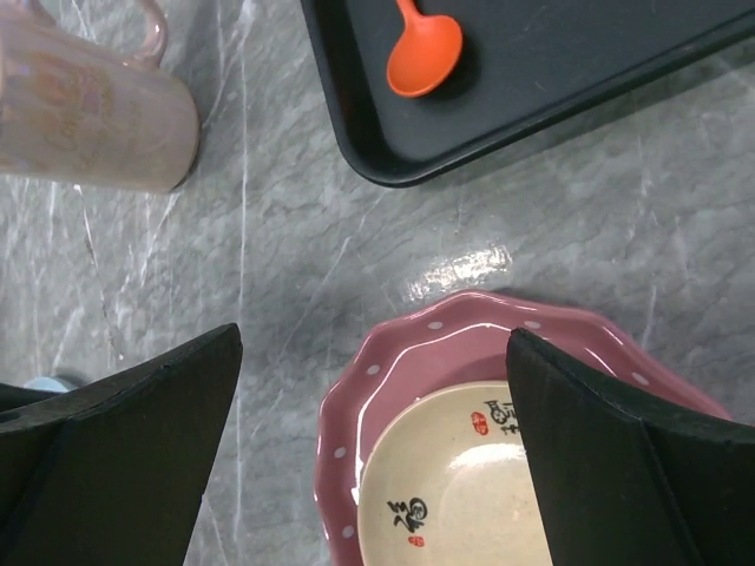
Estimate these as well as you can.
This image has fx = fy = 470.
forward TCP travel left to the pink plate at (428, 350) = 37 millimetres
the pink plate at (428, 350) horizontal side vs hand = right
